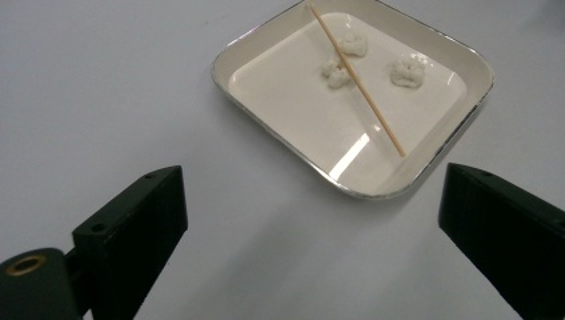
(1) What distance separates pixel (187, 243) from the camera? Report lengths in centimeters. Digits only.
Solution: 15.2
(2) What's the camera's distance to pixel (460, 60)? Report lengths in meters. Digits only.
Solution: 0.209
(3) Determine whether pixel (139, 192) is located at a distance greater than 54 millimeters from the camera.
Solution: yes
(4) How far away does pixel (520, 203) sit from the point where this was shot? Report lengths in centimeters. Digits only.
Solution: 6.8
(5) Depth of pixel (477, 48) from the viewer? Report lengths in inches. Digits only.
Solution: 9.2
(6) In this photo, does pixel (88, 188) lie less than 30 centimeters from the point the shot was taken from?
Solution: yes
